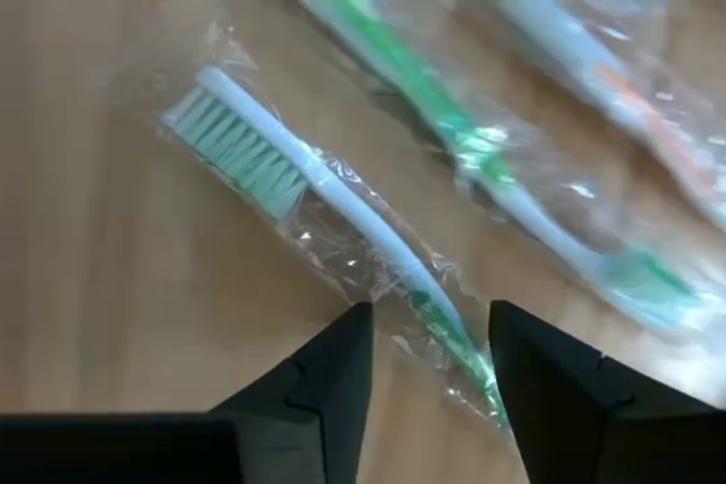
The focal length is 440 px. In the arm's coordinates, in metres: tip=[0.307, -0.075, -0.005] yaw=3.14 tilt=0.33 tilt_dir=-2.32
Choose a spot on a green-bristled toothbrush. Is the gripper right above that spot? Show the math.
Green-bristled toothbrush: pixel (348, 214)
Going straight down, the gripper lands at: (436, 312)
Offset right in the image: about -0.022 m
Offset up in the image: about 0.025 m
Image right, in the arm's axes = (cos(yaw), sin(yaw)) = (cos(3.14), sin(3.14)) = (-1.000, 0.002)
Image up, in the arm's axes = (-sin(yaw), cos(yaw)) = (-0.002, -1.000)
Move = offset right * image right + offset up * image up = -0.022 * (-1.000, 0.002) + 0.025 * (-0.002, -1.000) = (0.022, -0.025) m
Goal = tip + move = (0.307, -0.075) + (0.022, -0.025) = (0.329, -0.100) m
Distance to move = sqrt(0.022^2 + (-0.025)^2) = 0.033 m
Lined up (within 0.02 m)? 0.033 >= 0.02, so no
